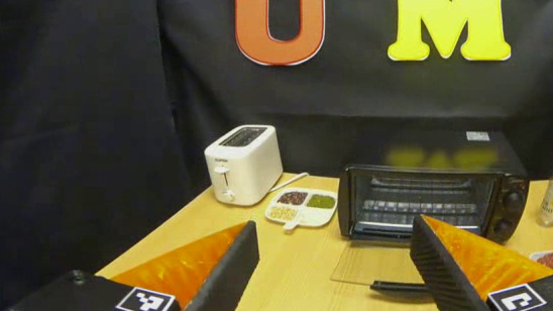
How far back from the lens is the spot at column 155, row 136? 928 millimeters, roughly.
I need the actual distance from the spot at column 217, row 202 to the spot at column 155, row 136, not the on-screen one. Best guess: 322 millimeters.
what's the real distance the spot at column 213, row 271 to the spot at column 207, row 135 Looks like 937 millimeters.
